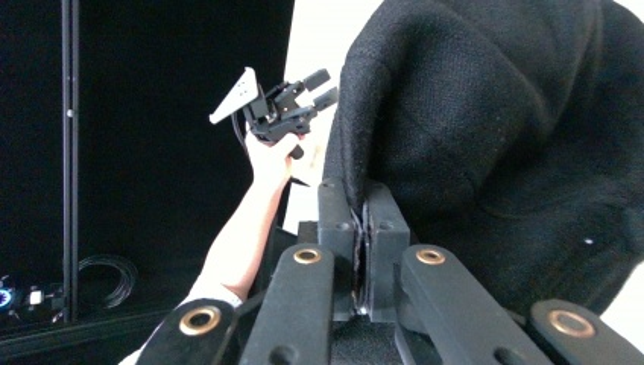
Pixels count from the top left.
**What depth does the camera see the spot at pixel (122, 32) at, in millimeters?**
1003 millimeters

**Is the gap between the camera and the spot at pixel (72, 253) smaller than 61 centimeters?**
no

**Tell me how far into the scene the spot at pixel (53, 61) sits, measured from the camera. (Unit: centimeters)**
94.0 centimeters

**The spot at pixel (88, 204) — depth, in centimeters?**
113.2 centimeters

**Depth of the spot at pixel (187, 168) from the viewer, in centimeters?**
125.2 centimeters

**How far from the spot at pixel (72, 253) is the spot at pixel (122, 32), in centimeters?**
75.2 centimeters

